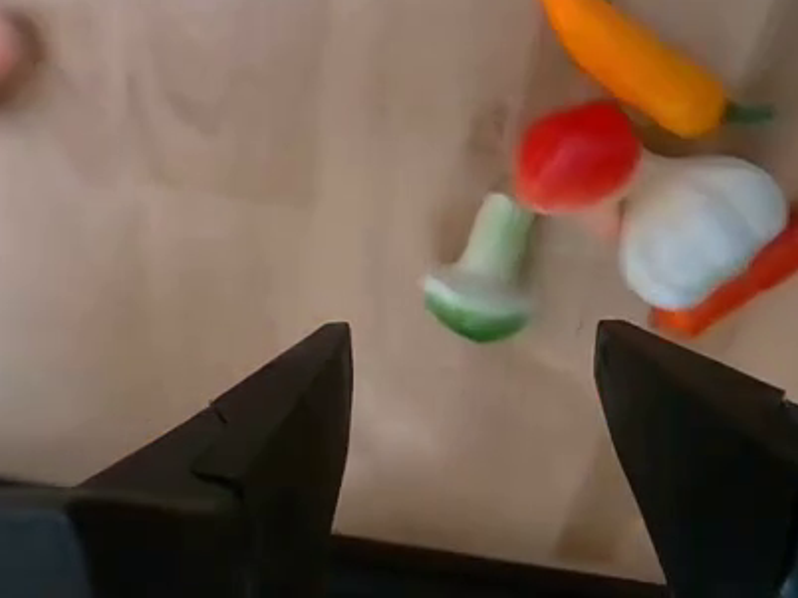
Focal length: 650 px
Counting only the direction the gripper points, the garlic bulb is ahead of the jaw tips by 1.1 inches.
Judging by eye, the orange pepper is 5.2 inches from the camera.
In the end effector's own frame, reaching the tomato takes a move of 1.0 inches right, 1.1 inches up and 1.4 inches forward.
Ignoring sideways offset, the green-stemmed mushroom is ahead of the fingertips along the gripper's axis by 1.8 inches.
Viewed through the wrist-mounted camera, the garlic bulb is displaced vertically from the gripper's boresight by 0.6 inches up.
